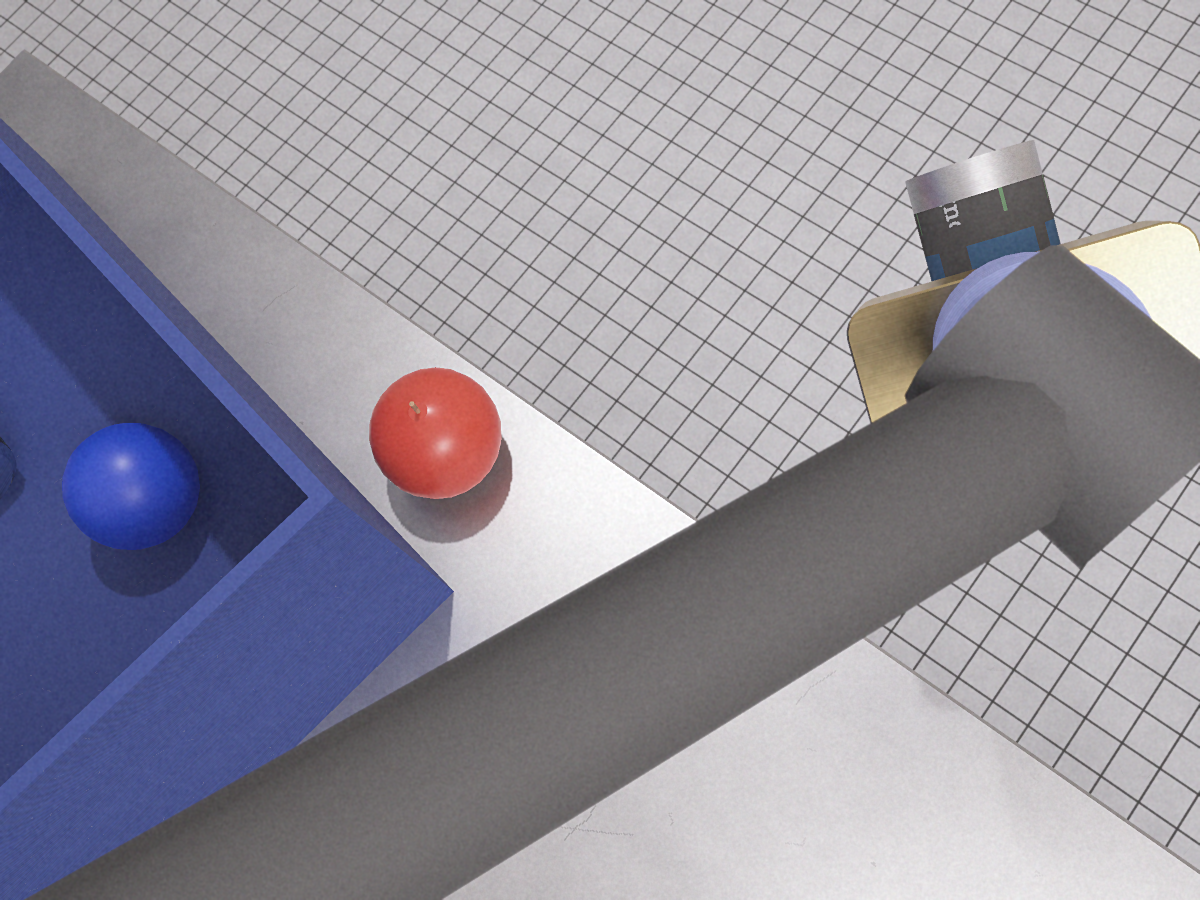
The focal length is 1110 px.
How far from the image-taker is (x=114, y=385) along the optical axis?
0.644 m

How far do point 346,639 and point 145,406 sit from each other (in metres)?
0.218

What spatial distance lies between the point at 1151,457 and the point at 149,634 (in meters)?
0.513

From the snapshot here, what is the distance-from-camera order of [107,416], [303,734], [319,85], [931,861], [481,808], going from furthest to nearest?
[319,85]
[107,416]
[303,734]
[931,861]
[481,808]

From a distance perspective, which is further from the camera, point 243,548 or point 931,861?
point 243,548

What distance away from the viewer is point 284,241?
0.664m

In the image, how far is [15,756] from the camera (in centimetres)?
57.8

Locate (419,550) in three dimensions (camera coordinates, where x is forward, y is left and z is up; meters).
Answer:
(0.587, 0.095, -0.053)

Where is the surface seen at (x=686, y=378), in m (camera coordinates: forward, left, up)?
(1.445, -0.113, 0.093)

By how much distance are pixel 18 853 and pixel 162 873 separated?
283mm

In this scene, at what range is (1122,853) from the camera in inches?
19.39

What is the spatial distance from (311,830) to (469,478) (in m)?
0.362

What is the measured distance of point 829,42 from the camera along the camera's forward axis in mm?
1585

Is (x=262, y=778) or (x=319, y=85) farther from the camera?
(x=319, y=85)

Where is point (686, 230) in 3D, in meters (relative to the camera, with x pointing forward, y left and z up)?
(1.517, -0.118, 0.300)

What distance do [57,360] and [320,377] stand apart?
164 mm

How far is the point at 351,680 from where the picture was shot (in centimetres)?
55.6

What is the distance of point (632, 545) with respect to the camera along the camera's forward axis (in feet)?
1.874

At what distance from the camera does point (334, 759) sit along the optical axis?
208mm

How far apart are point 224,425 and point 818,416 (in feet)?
3.011

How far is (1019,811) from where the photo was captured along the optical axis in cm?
50.4

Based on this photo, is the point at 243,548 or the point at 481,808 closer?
the point at 481,808

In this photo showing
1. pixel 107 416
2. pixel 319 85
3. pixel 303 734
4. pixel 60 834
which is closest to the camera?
pixel 60 834
